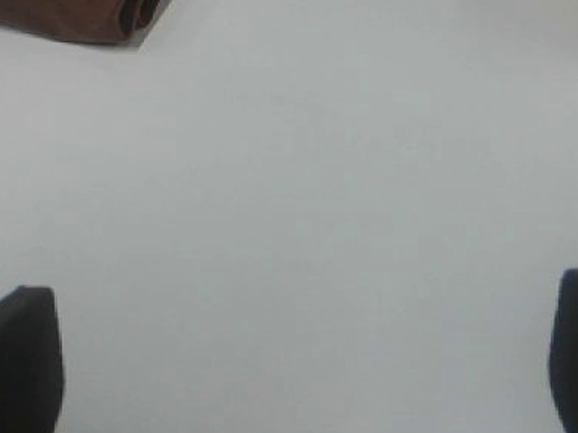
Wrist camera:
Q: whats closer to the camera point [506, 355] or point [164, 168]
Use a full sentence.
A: Checking point [506, 355] against point [164, 168], the one with less depth is point [506, 355].
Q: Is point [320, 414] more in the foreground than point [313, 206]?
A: Yes.
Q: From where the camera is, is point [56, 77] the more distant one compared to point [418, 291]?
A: Yes.
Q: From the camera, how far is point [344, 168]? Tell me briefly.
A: The picture puts point [344, 168] at a depth of 17.2 in.
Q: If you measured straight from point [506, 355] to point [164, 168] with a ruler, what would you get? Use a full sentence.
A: Measured point to point, point [506, 355] and point [164, 168] are 8.3 in apart.
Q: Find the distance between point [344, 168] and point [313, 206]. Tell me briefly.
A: The Euclidean distance from point [344, 168] to point [313, 206] measures 1.2 in.
